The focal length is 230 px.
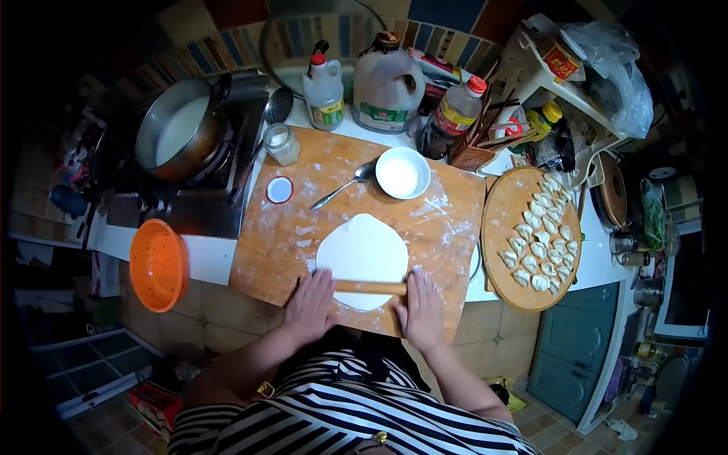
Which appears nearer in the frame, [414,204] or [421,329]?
[421,329]

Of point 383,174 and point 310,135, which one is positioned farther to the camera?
point 310,135

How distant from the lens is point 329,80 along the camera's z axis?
1.324ft

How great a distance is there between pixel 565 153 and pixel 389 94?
50.6cm

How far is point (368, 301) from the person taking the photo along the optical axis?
1.595 feet

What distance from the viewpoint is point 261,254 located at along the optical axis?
501 millimetres

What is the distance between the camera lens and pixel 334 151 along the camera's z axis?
535mm

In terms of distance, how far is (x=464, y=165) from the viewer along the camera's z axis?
0.53 metres

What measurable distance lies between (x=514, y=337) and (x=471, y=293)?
4.105ft

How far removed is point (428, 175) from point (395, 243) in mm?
164

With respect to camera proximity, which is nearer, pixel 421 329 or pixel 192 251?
pixel 421 329

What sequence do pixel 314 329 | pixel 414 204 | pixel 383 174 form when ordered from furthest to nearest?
1. pixel 414 204
2. pixel 383 174
3. pixel 314 329

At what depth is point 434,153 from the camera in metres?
0.52

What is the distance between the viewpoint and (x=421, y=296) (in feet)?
1.50

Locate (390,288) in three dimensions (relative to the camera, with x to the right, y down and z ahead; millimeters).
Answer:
(56, 124, 481)

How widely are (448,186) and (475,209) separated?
0.09m

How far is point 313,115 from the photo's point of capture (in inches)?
19.00

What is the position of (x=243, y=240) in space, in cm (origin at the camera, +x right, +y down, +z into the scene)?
(-28.6, 2.6, 50.3)

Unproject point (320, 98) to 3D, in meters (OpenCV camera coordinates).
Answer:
(-0.092, -0.274, 0.428)

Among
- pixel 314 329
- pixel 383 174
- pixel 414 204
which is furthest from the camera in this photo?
pixel 414 204

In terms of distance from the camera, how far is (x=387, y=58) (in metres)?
0.33

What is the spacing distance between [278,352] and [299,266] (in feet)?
0.64

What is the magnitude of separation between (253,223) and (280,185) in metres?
0.11
